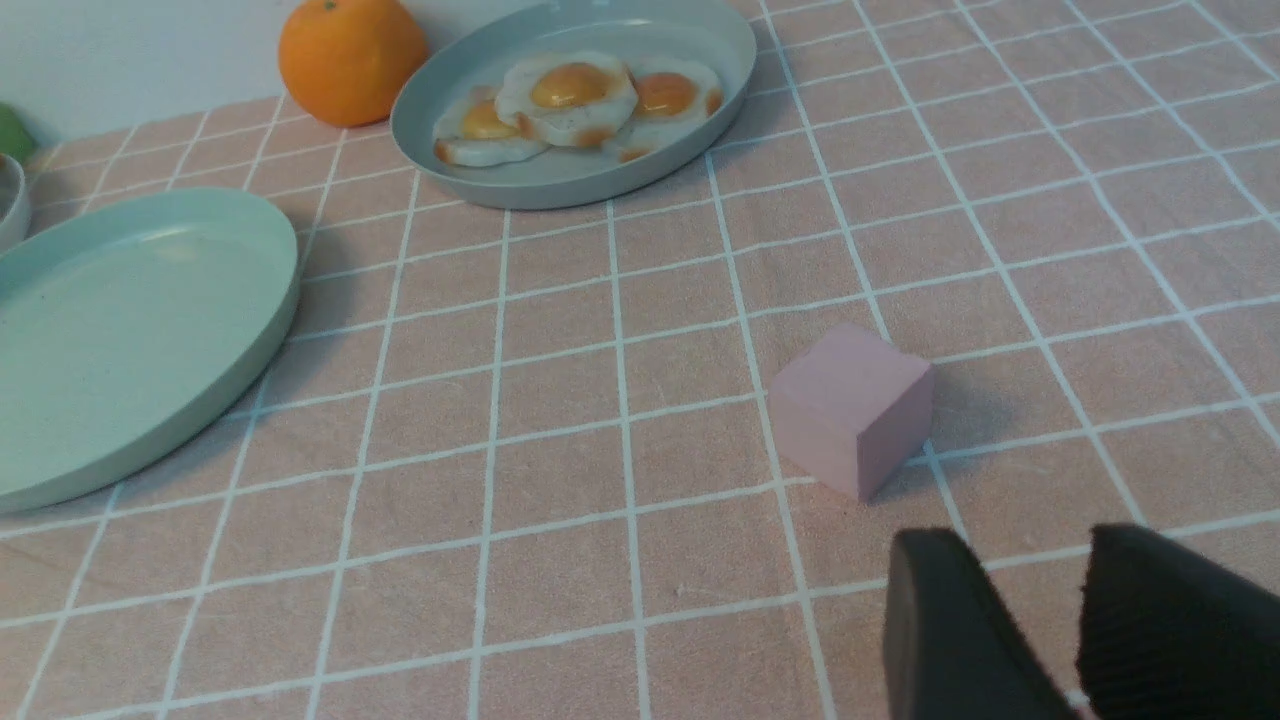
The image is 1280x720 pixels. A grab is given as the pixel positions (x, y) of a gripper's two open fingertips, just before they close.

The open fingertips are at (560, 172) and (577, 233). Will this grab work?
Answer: Yes

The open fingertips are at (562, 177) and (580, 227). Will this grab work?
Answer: Yes

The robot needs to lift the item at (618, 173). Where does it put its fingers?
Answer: [[590, 168], [600, 228]]

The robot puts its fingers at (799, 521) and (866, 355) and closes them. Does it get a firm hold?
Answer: Yes

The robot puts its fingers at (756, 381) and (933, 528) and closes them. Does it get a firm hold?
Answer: Yes

